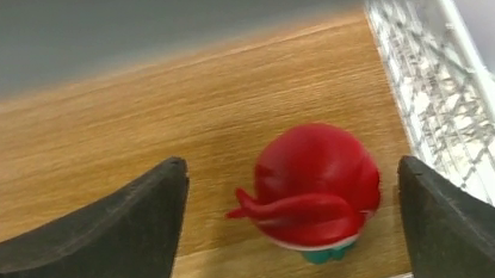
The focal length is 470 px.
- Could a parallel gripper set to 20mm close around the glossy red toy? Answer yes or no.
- No.
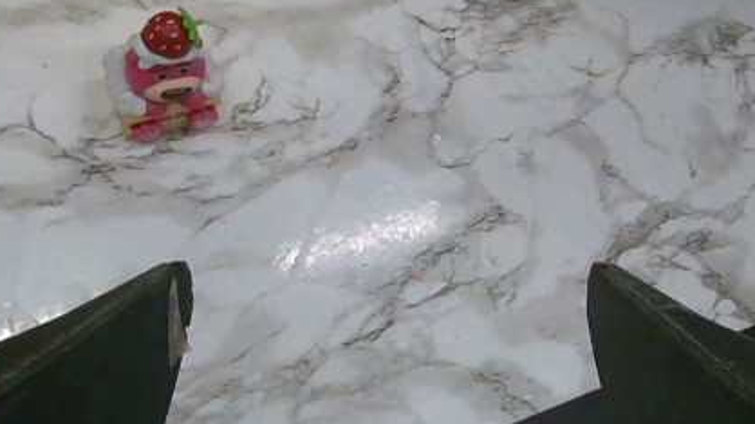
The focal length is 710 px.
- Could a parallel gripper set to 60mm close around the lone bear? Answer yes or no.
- Yes.
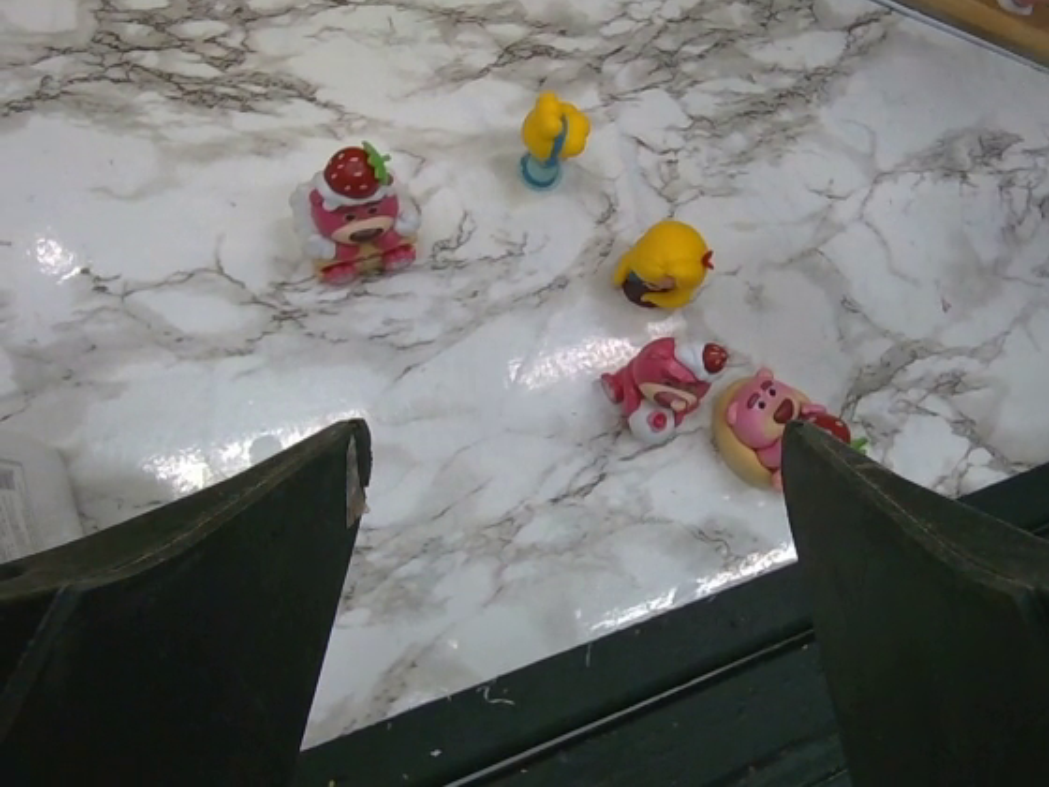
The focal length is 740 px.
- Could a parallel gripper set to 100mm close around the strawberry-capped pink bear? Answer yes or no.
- Yes.
